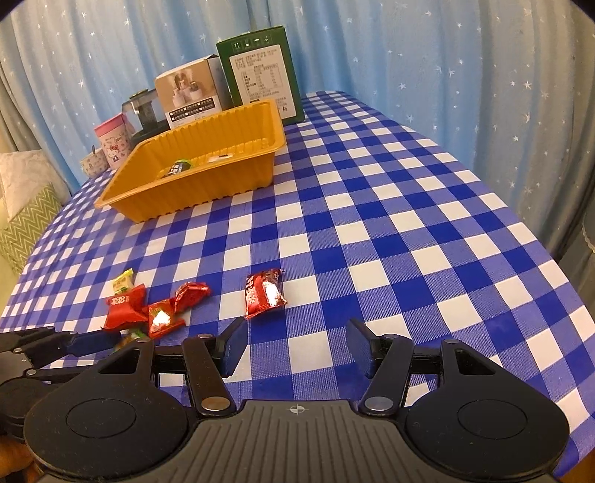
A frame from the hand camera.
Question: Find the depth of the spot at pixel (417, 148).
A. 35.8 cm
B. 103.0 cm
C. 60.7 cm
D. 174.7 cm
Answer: A

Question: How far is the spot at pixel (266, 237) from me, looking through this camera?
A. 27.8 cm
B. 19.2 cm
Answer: A

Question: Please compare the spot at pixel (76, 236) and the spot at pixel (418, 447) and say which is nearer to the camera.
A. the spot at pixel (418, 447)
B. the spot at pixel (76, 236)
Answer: A

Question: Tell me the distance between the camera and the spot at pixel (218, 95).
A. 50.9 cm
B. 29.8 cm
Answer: A

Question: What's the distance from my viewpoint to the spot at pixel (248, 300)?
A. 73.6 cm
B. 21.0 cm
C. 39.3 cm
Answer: B

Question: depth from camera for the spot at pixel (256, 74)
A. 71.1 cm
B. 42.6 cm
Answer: B

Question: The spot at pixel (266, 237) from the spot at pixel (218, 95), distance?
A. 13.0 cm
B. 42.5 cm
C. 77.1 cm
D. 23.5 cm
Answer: B

